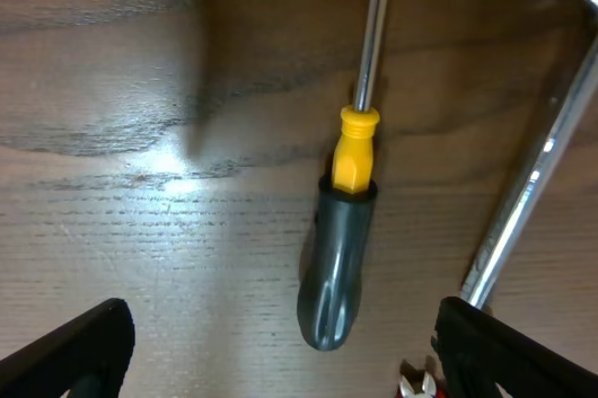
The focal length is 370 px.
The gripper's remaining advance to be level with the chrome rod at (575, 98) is 3.0 centimetres.
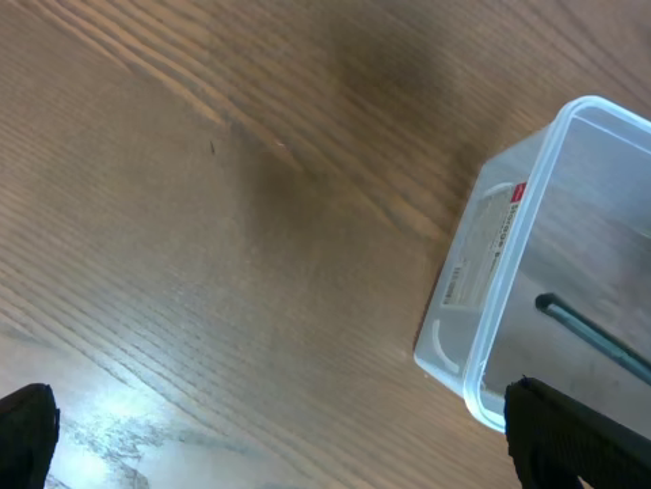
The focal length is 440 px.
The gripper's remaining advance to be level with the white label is 15.2 centimetres.
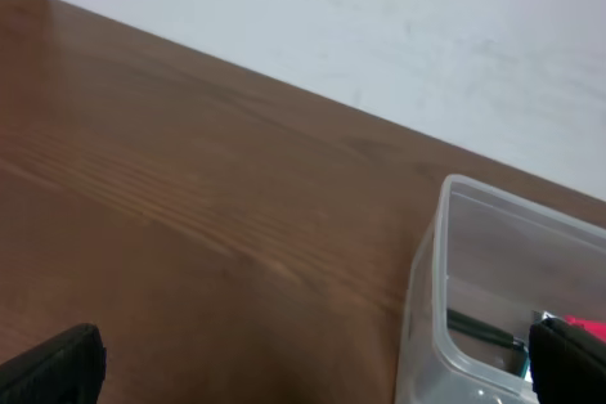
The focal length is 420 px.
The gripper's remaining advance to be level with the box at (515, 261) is 26.2 centimetres.
